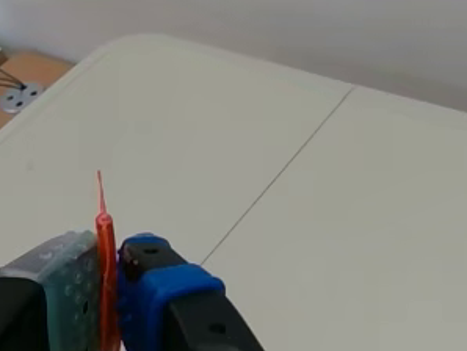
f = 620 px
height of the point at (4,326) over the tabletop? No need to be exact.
Its height is 27 cm.
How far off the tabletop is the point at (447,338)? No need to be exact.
It's 0 cm up.
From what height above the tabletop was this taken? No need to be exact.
The camera is at 34 cm.
